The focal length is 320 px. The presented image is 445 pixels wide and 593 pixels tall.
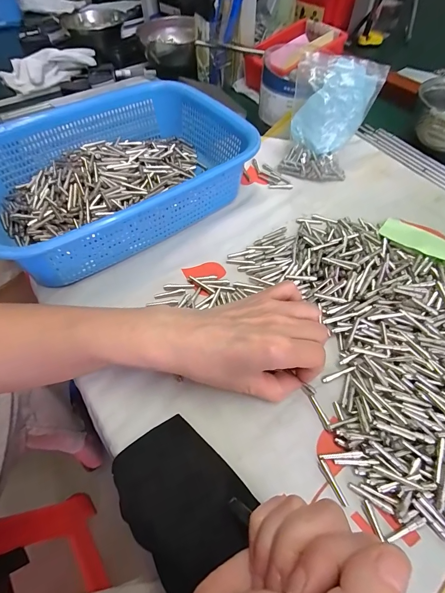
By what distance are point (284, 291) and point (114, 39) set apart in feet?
2.185

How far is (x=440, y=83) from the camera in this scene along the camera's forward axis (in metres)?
0.415

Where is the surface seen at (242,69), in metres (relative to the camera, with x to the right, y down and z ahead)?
(0.033, -0.376, 0.524)

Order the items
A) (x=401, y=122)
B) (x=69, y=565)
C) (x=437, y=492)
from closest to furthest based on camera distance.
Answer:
1. (x=437, y=492)
2. (x=401, y=122)
3. (x=69, y=565)

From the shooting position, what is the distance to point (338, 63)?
348mm

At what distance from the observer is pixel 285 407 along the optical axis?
24.5 cm

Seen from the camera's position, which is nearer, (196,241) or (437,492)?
(437,492)

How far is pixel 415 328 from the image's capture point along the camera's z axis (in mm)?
273

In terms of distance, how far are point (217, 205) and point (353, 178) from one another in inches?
7.12

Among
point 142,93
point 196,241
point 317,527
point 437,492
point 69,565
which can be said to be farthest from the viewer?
point 69,565

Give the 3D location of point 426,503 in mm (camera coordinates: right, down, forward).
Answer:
(131, 132, 202)

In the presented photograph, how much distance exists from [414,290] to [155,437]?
0.824 ft

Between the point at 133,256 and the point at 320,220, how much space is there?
21.1 cm

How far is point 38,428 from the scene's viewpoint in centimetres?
64.6

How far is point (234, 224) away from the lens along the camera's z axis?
1.164 feet

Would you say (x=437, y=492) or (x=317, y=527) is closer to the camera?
(x=317, y=527)

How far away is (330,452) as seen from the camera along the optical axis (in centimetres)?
22.4

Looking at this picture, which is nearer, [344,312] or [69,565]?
[344,312]

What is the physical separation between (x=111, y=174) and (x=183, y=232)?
0.387 feet

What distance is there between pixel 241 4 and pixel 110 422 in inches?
22.21

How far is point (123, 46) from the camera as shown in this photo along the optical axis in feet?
1.949

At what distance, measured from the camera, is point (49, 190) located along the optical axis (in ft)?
1.154

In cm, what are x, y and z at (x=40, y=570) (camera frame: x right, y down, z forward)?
(-34.1, 51.3, 59.2)
